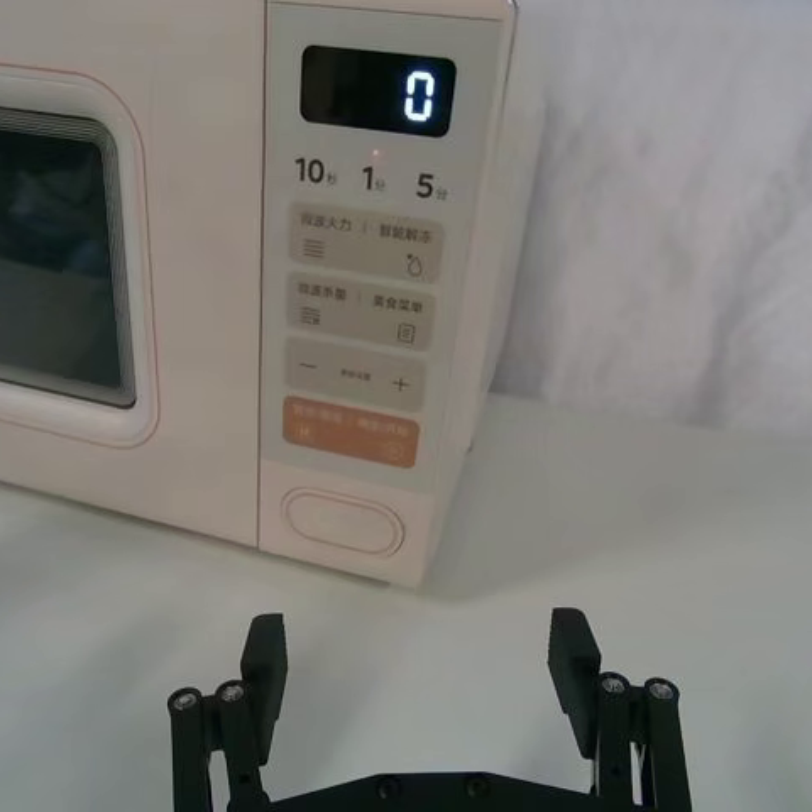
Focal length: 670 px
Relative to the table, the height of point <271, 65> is 22.1 cm.
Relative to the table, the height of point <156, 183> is 17.6 cm.
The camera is 22.6 cm above the table.
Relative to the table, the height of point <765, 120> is 21.6 cm.
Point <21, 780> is 0.0 cm above the table.
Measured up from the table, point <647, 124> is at 20.3 cm.
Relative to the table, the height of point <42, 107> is 19.8 cm.
